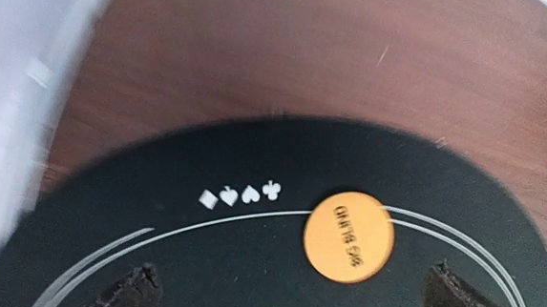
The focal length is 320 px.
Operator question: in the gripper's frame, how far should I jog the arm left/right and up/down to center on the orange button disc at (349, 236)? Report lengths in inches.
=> 1.2 in to the right, 1.5 in down
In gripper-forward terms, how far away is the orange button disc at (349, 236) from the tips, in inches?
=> ~2.4 in
